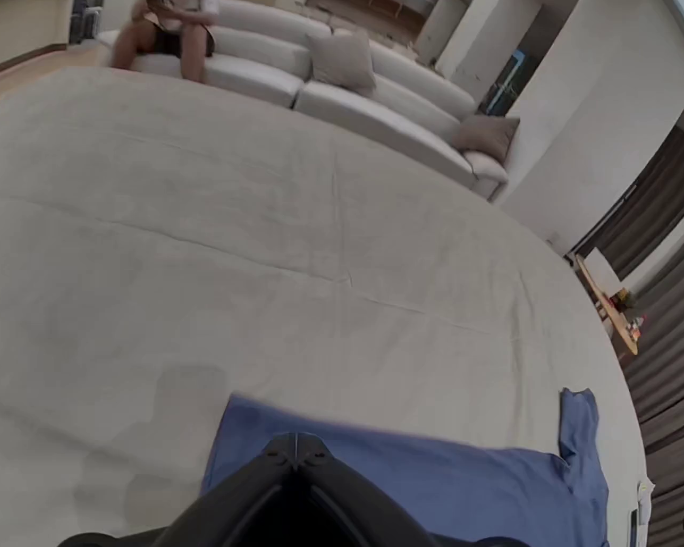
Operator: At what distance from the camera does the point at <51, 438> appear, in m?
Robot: 0.117
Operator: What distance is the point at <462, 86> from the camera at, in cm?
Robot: 290.9
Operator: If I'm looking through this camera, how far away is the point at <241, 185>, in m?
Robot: 0.393
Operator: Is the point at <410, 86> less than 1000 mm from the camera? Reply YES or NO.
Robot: NO.
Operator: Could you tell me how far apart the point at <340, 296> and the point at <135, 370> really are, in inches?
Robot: 8.6
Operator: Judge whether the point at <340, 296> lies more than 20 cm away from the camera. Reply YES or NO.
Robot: YES.
